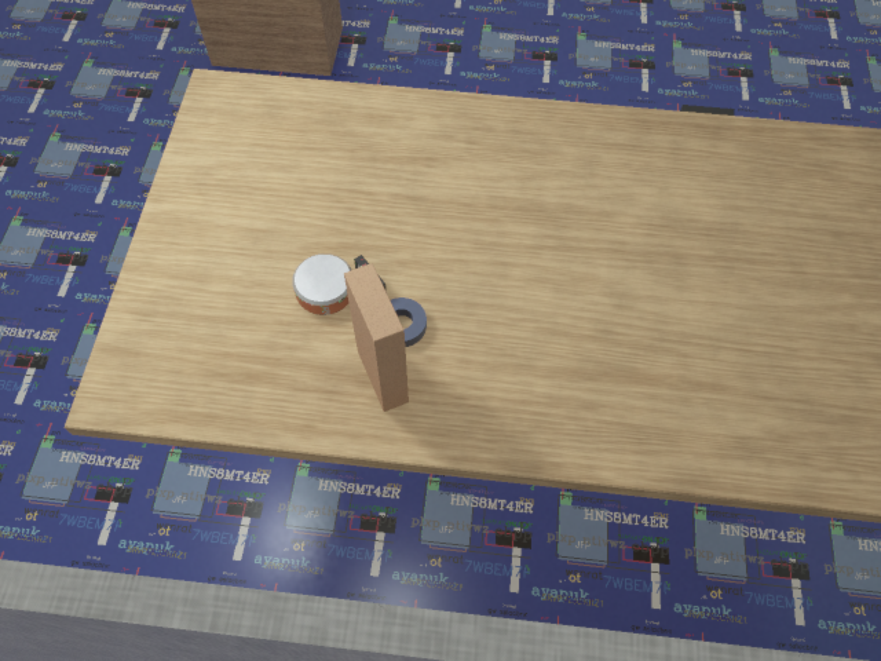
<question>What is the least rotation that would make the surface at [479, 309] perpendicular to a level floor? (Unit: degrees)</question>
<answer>90</answer>
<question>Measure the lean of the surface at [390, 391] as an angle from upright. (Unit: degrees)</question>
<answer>0</answer>
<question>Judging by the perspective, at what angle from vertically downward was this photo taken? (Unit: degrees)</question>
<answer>29</answer>
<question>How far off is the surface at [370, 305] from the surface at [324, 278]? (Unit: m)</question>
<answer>0.231</answer>
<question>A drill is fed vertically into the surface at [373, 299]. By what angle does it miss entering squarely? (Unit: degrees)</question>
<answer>0</answer>
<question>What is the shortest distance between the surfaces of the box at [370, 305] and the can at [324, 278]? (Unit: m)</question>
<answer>0.069</answer>
